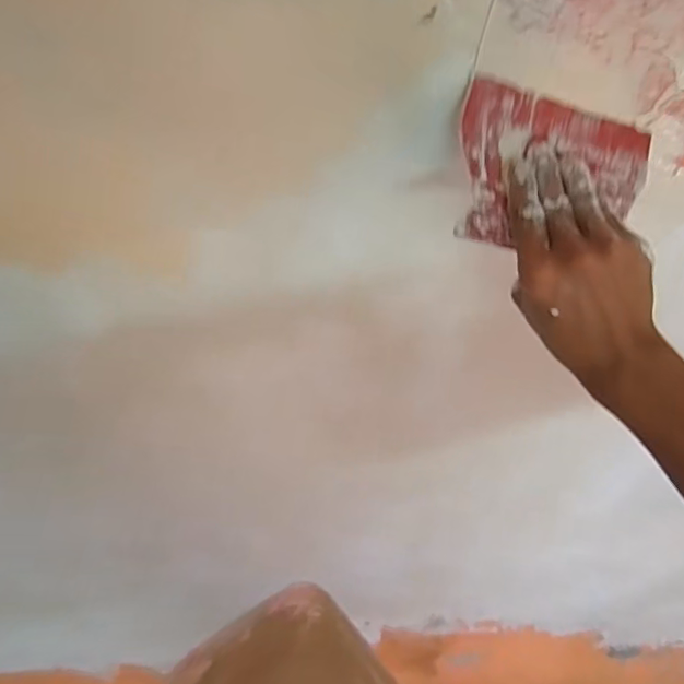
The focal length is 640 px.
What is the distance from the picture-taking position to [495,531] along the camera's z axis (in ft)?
2.78

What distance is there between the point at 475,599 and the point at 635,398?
0.76 metres

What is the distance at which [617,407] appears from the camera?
33.5 cm

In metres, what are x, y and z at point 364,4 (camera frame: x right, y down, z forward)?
(0.017, -0.189, 0.349)

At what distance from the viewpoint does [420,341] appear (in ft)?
1.74

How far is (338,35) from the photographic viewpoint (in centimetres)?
36.4

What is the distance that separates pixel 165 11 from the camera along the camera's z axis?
36.7 centimetres

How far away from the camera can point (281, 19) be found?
35.9cm

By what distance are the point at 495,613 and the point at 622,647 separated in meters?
0.33

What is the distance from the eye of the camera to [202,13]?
363 mm

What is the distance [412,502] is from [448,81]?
539 millimetres

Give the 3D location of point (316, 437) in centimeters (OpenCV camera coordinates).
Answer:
(-1.4, 9.1, 64.0)

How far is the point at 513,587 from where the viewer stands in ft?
3.14

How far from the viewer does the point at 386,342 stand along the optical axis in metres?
0.53

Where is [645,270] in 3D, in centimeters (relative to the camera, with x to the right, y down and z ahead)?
(17.0, -4.0, 32.3)
